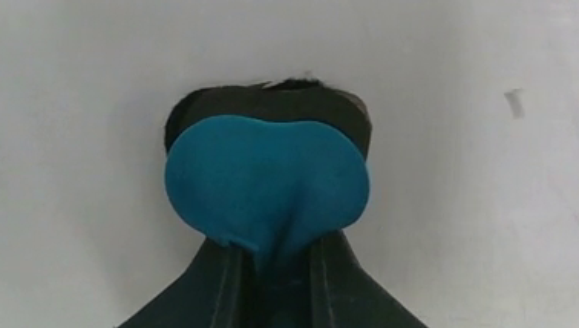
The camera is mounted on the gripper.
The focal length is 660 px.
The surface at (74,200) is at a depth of 14.2 centimeters.
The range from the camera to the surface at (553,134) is 12.8 centimeters.
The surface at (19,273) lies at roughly 15.9 centimeters from the camera.
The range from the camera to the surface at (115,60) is 11.9 centimeters.
